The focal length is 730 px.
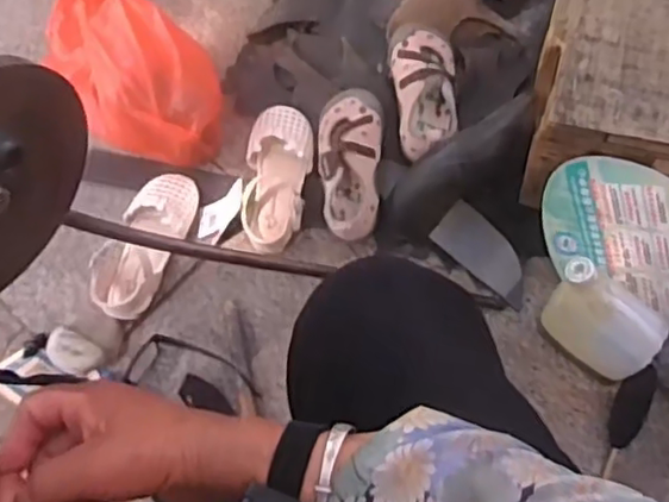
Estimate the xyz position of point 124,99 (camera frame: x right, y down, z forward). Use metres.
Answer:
(-0.233, -0.172, 0.840)

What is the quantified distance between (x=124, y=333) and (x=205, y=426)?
1.694 ft

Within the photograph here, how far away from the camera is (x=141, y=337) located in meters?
0.891

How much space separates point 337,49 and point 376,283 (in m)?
0.536

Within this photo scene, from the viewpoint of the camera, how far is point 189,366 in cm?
87.9

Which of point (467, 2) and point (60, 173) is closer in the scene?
point (60, 173)

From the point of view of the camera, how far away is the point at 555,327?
2.452 ft

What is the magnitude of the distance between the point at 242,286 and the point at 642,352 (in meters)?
0.465

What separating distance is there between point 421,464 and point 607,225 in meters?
0.462

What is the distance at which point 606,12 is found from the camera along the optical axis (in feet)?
2.234

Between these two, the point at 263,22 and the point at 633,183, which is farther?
the point at 263,22

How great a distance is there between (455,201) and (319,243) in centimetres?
17.5

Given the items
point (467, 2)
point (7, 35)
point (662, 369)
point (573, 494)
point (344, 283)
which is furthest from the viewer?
point (7, 35)

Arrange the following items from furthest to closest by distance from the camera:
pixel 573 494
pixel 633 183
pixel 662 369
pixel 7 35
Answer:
pixel 7 35
pixel 662 369
pixel 633 183
pixel 573 494

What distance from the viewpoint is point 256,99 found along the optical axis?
3.083 ft

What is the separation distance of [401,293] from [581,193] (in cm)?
35.7

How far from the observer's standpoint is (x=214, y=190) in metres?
0.924

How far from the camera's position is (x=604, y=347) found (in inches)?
27.39

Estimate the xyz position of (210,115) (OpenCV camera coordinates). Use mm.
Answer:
(-145, -161, 875)

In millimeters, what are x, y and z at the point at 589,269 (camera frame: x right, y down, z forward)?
(240, 18, 663)

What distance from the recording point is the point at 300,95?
921mm

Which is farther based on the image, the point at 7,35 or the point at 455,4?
the point at 7,35

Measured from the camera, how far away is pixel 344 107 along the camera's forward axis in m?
0.865
